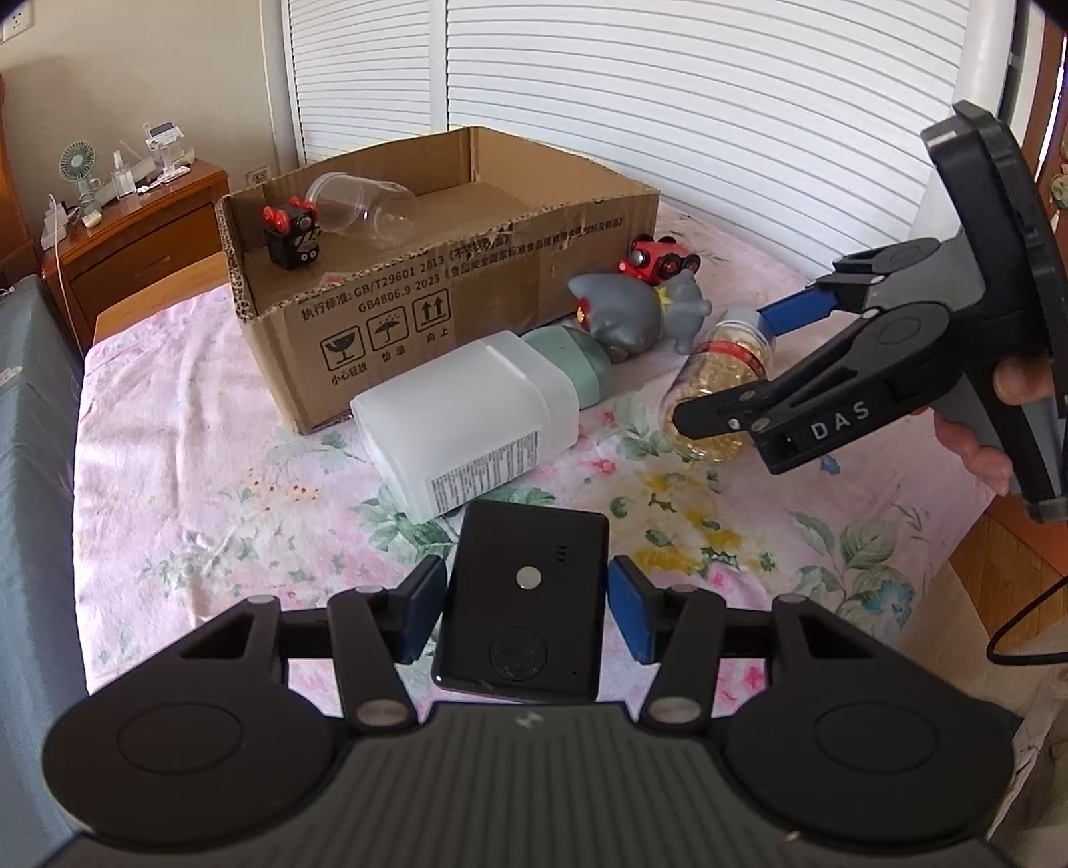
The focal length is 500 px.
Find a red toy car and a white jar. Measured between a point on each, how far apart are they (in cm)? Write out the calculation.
Red toy car: pixel (654, 263), depth ≈ 27.2 cm
White jar: pixel (476, 417), depth ≈ 19.4 cm
Gap across the image ≈ 13.6 cm
Depth gap = 27.2 - 19.4 = 7.8 cm
Straight-line distance = sqrt(gap across the image^2 + depth gap^2) = sqrt(13.6^2 + 7.8^2) = 15.7 cm
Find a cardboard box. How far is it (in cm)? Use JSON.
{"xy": [458, 290], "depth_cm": 23.8}
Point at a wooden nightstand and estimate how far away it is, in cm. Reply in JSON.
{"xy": [146, 236], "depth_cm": 75.6}
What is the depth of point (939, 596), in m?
0.183
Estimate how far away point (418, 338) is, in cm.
24.3
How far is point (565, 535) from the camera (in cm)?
15.8
